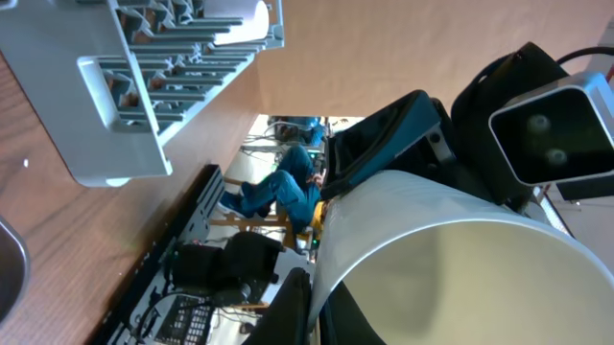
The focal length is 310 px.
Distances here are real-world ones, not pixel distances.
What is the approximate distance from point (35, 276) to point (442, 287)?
0.326m

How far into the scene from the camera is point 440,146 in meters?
0.174

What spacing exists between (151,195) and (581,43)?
0.896 metres

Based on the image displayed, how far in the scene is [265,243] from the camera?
16.65 inches

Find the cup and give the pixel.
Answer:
(460, 259)

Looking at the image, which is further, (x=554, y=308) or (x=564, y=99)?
(x=564, y=99)

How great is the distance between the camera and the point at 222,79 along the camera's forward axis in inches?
16.67

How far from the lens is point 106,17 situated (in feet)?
0.682

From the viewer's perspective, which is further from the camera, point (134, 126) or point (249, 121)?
point (249, 121)

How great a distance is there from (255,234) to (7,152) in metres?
0.270

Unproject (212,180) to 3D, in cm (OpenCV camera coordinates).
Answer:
(-17.4, 1.3, 56.1)

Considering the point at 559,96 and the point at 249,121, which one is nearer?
the point at 559,96

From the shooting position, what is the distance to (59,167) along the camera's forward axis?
0.924 ft

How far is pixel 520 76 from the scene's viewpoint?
0.184 meters

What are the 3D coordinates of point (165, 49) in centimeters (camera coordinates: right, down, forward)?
(-15.9, -13.7, 34.2)

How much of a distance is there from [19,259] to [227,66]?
33.3 centimetres

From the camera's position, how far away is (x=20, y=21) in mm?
214

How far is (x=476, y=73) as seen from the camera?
73.7 centimetres
